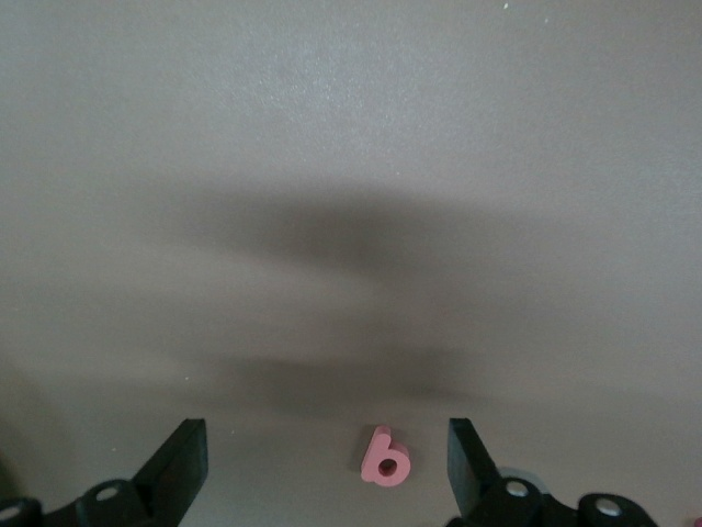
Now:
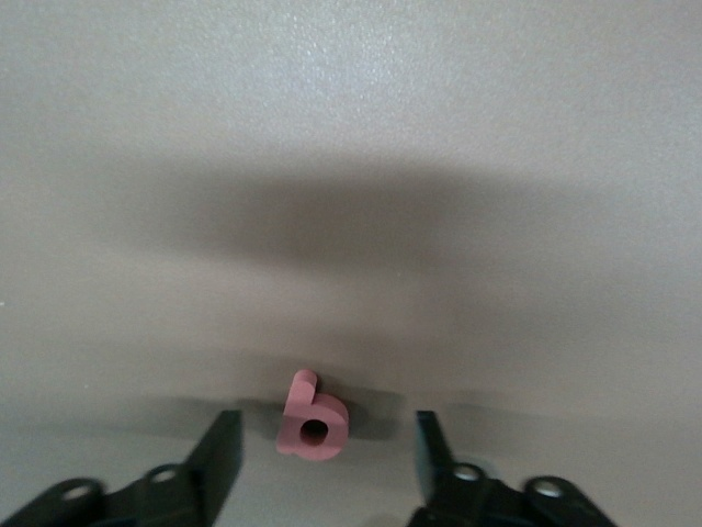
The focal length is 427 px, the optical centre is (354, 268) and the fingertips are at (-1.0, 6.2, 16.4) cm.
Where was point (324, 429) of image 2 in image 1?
[395, 465]
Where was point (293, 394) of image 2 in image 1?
[374, 442]
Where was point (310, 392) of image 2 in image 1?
[387, 441]
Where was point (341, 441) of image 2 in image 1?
[406, 472]
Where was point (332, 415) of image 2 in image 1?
[401, 456]
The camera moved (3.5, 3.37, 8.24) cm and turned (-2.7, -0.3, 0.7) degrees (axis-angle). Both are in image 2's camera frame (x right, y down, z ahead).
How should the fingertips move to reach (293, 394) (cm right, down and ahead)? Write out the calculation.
In image 1: (374, 442)
Lens distortion: small
With the camera's turn undone = (374, 442) rotated by (2.7, 0.3, -0.7) degrees = (378, 419)
Disparity in x = 378 - 293 = 85 px
Pixels from centre = 378 - 354 = 24 px
Depth = (focal length * move right - pixels from centre * move ahead) / disparity = (427 * 3.5 - 24 * 8.24) / 85 = (1494.5 - 197.76) / 85 = 1296.74 / 85 = 15.3 cm
Right of the camera = (x - centre x) * depth / focal length = (293 - 354) * 15.3 / 427 = -2.2 cm
Down from the camera = (y - centre y) * depth / focal length = (394 - 268) * 15.3 / 427 = 4.5 cm
Offset = (right, down, depth) - fingertips = (-2.2, 4.5, 15.3) - (-1.0, 6.2, 16.4) = (-1.2, -1.7, -1.1) cm
Between the fingers? no
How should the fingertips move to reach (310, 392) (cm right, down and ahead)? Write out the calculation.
In image 1: (387, 441)
Lens distortion: small
With the camera's turn undone = (387, 441) rotated by (2.7, 0.3, -0.7) degrees = (391, 418)
Disparity in x = 391 - 310 = 81 px
Pixels from centre = 391 - 354 = 37 px
Depth = (focal length * move right - pixels from centre * move ahead) / disparity = (427 * 3.5 - 37 * 8.24) / 81 = (1494.5 - 304.88) / 81 = 1189.62 / 81 = 14.7 cm
Right of the camera = (x - centre x) * depth / focal length = (310 - 354) * 14.7 / 427 = -1.5 cm
Down from the camera = (y - centre y) * depth / focal length = (392 - 268) * 14.7 / 427 = 4.3 cm
Offset = (right, down, depth) - fingertips = (-1.5, 4.3, 14.7) - (-1.0, 6.2, 16.4) = (-0.5, -1.9, -1.7) cm
Between the fingers? no
